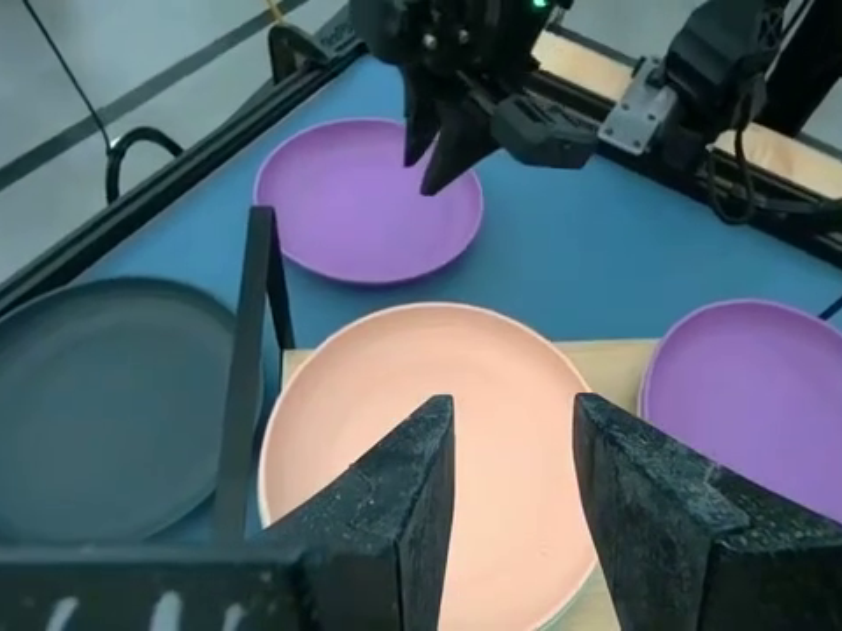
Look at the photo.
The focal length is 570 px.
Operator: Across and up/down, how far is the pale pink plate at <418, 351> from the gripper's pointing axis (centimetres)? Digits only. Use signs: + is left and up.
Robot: [4.5, -8.7]
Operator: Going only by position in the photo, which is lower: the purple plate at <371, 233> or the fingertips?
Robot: The fingertips
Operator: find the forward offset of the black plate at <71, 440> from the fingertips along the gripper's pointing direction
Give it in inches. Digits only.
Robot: 8.5
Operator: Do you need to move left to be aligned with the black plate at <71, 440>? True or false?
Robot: True
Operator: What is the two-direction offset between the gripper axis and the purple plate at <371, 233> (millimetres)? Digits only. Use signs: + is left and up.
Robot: [98, -42]
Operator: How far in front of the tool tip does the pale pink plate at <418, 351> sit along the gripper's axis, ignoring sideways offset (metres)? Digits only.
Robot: 0.238
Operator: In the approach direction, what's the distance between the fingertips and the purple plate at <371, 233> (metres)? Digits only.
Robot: 0.391
